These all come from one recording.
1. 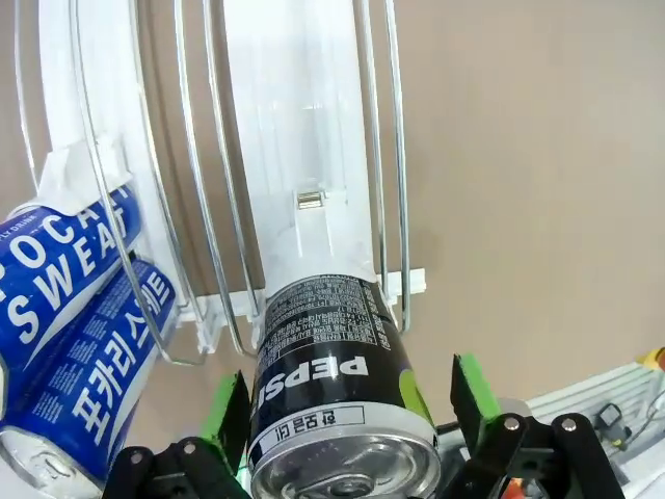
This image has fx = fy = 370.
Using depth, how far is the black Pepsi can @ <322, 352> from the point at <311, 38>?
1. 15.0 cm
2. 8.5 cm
1.
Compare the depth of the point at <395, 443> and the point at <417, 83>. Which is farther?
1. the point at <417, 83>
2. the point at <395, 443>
1.
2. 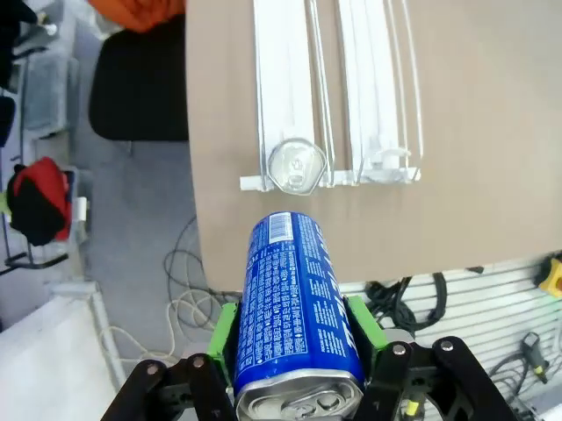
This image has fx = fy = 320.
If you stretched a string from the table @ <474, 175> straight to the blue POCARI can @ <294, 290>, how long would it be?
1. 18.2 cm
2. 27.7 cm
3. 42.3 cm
3.
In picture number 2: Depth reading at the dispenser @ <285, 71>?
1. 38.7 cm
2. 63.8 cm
1.
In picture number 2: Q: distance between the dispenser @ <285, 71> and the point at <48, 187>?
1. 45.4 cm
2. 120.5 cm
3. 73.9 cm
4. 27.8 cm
2.
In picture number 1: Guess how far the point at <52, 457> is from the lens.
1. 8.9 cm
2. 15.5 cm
1.
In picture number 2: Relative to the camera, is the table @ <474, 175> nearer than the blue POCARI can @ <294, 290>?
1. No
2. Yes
1.
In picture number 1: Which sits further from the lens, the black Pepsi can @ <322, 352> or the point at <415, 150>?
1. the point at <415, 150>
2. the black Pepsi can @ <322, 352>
1.
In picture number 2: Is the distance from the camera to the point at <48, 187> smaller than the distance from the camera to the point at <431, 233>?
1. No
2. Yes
1.
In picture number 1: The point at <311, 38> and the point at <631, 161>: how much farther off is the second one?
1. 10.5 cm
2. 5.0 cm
2.
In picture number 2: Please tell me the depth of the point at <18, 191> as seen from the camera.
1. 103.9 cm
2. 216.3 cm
1.
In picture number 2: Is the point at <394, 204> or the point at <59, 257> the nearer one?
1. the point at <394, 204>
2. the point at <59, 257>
1.
